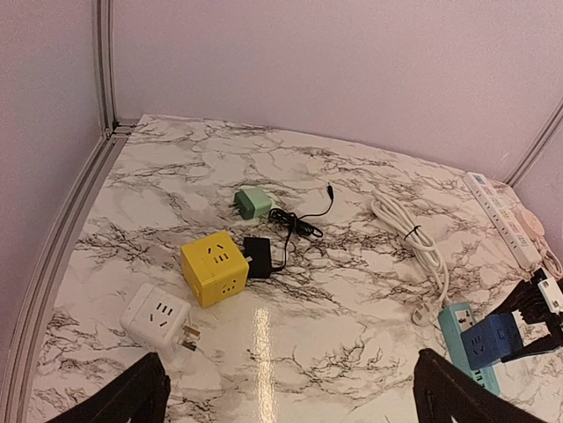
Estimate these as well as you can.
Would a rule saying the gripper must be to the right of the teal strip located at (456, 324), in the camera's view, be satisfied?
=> No
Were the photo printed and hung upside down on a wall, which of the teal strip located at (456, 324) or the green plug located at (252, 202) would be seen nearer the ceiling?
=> The teal strip
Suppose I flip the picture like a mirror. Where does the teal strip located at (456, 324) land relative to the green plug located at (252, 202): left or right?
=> Left
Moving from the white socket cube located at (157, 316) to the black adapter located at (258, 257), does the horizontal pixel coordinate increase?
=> Yes
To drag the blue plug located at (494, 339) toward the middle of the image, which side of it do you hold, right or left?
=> Left
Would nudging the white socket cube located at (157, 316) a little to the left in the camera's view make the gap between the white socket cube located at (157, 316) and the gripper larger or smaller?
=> Larger
